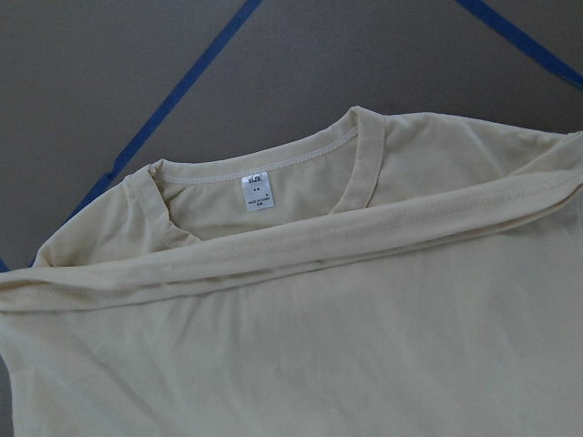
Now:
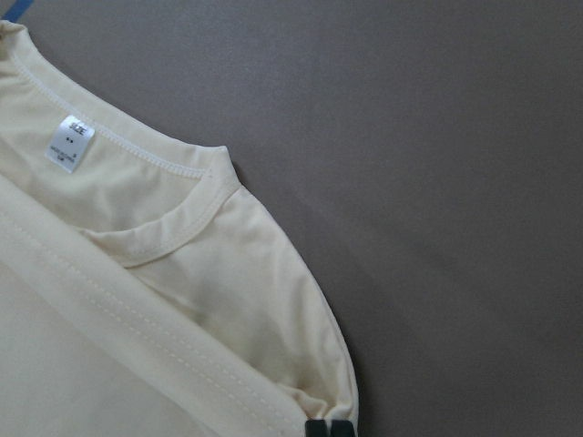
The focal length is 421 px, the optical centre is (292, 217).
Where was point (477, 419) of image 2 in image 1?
out of view
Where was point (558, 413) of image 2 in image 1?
out of view
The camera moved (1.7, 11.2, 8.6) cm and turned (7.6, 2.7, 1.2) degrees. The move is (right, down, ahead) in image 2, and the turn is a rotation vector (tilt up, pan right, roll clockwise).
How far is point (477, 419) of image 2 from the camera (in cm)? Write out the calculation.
Match in image 1: out of view, so can't triangulate
Estimated depth ≈ 16.4 cm
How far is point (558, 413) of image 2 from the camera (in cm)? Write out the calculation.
Match in image 1: out of view, so can't triangulate
Estimated depth ≈ 15.9 cm
